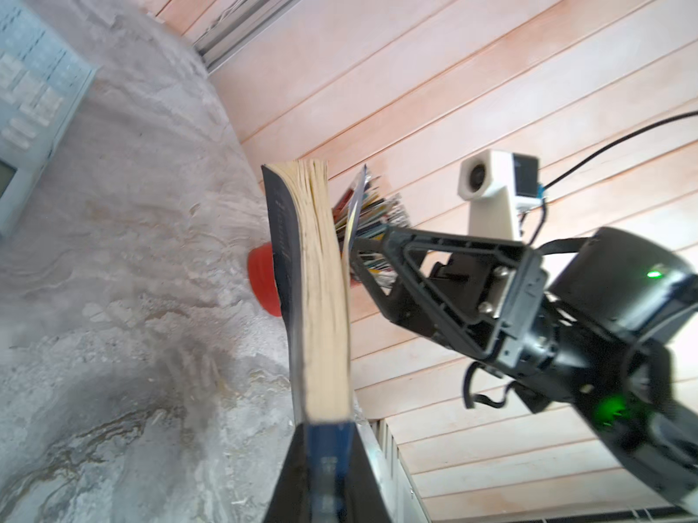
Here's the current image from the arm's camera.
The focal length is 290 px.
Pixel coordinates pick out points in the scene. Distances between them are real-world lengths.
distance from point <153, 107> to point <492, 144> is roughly 19 inches
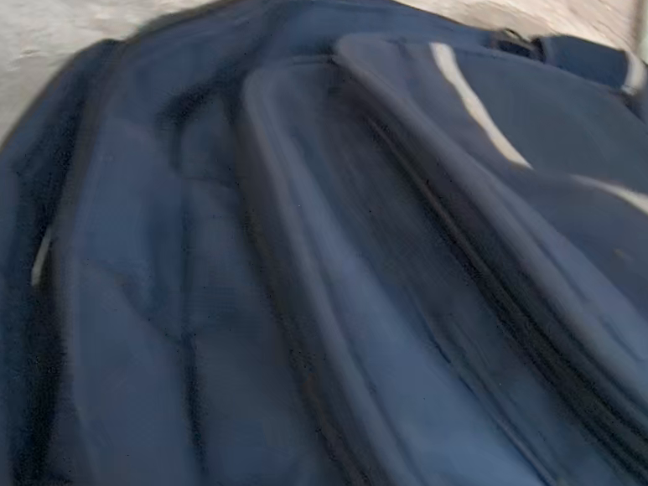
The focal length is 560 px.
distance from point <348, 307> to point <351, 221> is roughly 1 inch
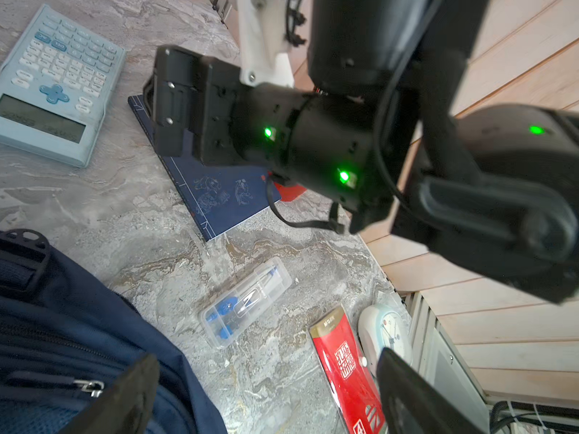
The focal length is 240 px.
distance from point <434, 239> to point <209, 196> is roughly 10 inches
